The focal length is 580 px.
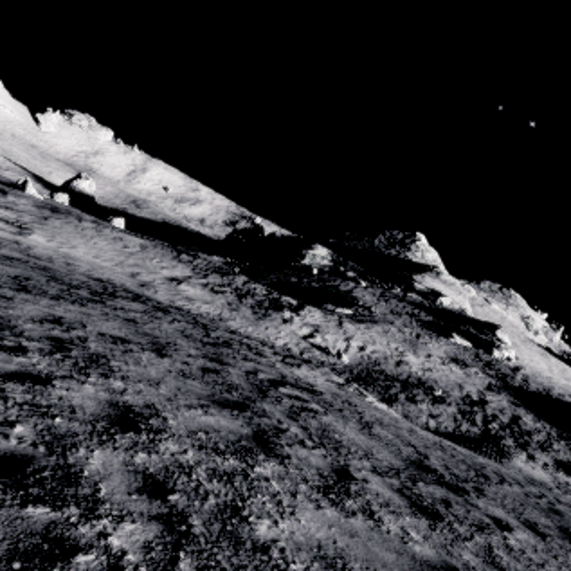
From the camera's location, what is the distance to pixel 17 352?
5943 mm

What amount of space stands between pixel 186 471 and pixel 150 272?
81.1ft

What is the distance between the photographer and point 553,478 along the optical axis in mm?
22378

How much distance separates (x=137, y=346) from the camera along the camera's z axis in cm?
991

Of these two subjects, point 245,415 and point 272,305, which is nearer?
point 245,415

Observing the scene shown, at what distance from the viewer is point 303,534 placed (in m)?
4.54

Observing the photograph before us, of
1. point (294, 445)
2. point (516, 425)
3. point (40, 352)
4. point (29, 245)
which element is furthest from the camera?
point (516, 425)

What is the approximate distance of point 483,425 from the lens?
2725 centimetres

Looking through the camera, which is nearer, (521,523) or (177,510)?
(177,510)

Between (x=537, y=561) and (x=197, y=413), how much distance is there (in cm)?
454

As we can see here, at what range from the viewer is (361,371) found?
1148 inches

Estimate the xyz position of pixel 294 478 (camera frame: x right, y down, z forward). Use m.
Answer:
(0.06, 2.01, 6.11)

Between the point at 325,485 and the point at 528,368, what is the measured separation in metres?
50.5

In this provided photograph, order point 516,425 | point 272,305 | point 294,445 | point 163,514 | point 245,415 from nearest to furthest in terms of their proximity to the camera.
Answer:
point 163,514
point 294,445
point 245,415
point 516,425
point 272,305

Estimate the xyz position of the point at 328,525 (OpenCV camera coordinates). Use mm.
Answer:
(340, 2055, 5080)

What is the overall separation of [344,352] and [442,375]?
23.2 ft

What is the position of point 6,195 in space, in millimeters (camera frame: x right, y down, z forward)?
(-16241, -5200, 31477)

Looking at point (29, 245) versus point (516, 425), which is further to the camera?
point (516, 425)

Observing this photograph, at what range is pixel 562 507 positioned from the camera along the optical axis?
572 inches

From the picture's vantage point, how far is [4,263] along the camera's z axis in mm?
12934

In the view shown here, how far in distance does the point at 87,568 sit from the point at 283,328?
27.3m

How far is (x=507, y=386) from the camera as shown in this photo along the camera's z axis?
137 feet

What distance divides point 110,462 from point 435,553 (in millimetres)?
3391
